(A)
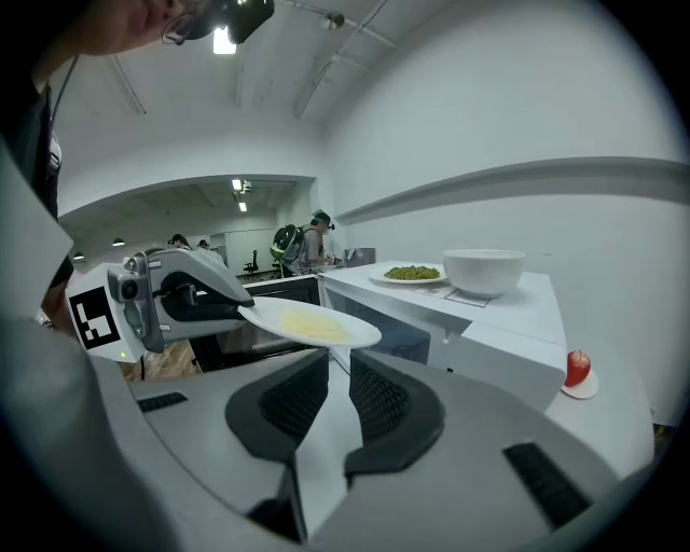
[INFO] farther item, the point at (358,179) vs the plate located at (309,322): the point at (358,179)
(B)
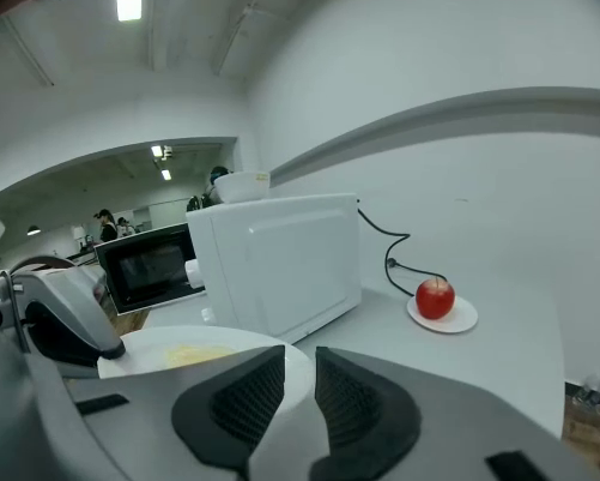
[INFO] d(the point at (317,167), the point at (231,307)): 170 cm
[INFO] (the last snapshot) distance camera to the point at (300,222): 27 cm
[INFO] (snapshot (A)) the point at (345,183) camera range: 203 cm
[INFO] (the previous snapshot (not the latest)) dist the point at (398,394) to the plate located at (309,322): 11 cm
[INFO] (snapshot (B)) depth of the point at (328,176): 162 cm
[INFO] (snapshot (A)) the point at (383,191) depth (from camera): 150 cm
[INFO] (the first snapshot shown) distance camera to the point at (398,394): 6 cm
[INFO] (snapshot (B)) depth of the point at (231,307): 23 cm
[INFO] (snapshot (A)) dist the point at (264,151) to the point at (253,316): 269 cm
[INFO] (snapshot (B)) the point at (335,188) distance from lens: 158 cm
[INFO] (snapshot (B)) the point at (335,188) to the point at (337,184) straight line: 4 cm
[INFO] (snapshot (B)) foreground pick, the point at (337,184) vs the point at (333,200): the point at (333,200)
